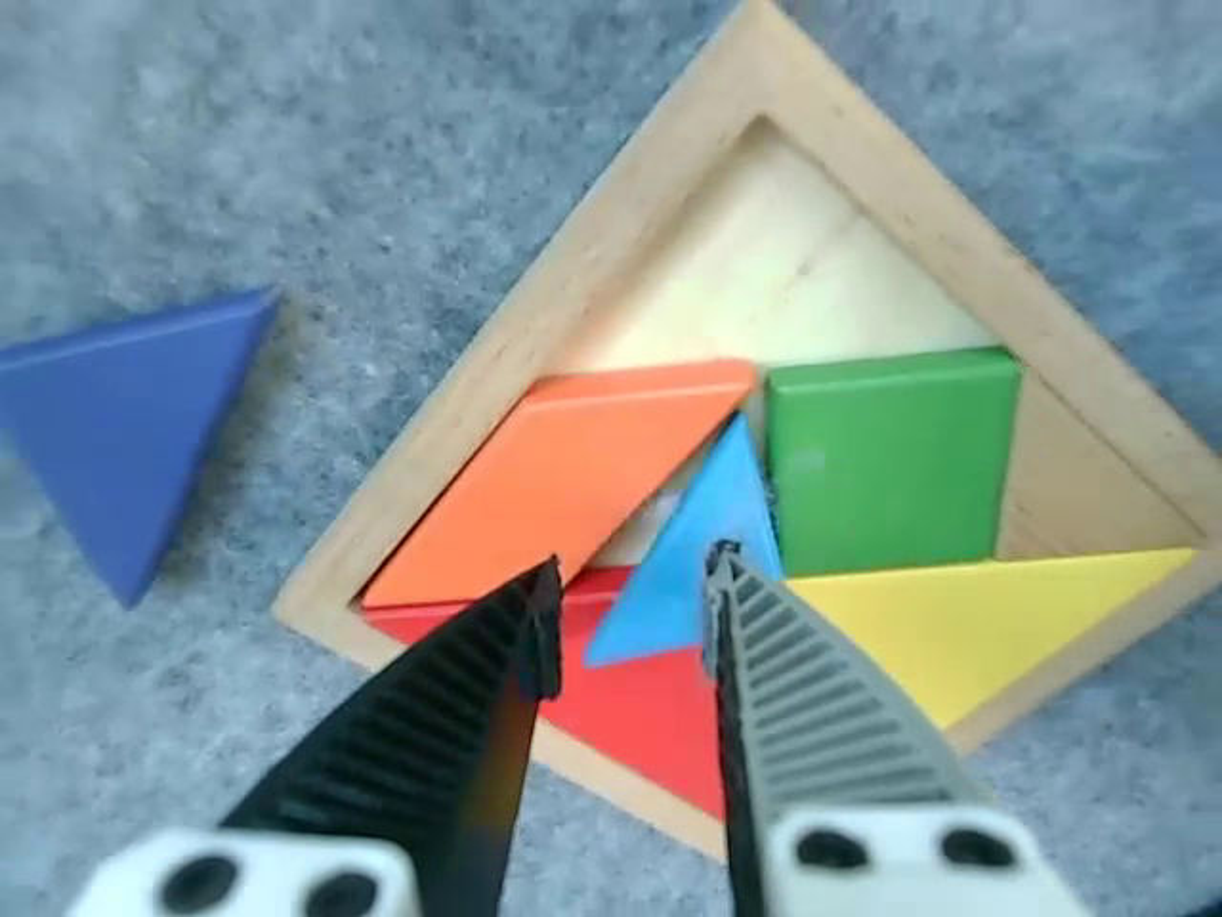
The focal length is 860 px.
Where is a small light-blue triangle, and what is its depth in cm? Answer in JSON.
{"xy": [697, 526], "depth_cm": 13.6}
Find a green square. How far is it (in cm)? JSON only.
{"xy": [888, 459], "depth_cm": 13.0}
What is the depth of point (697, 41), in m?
0.110
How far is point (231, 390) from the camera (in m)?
0.127
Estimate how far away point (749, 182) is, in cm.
11.7
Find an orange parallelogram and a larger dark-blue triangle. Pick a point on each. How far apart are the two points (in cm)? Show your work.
Orange parallelogram: pixel (554, 478), depth: about 13.2 cm
Larger dark-blue triangle: pixel (125, 430), depth: about 12.9 cm
Gap across the image: about 6.4 cm
Depth gap = 13.2 - 12.9 = 0.3 cm
Straight-line distance = sqrt(gap across the image^2 + depth gap^2) = sqrt(6.4^2 + 0.3^2) = 6.4 cm
